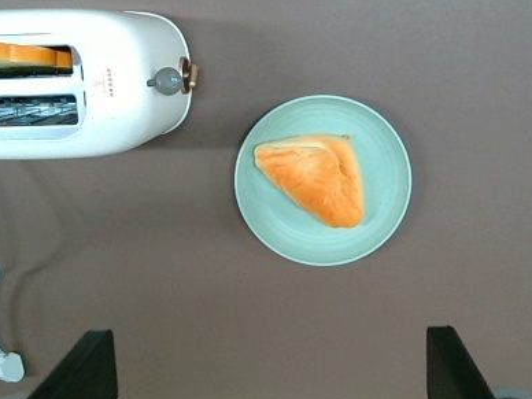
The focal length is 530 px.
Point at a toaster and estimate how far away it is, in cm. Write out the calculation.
Location: (125, 89)
Endpoints: (45, 10), (45, 158)
Size in the image = 158 − 10 = 148 px
Actual size ≈ 12.7 cm
Distance from the camera = focal length × actual size / size in the image = 530 × 12.7 / 148 = 45.5 cm
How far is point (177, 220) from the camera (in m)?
0.633
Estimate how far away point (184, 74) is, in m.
0.552
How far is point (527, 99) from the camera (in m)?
0.591
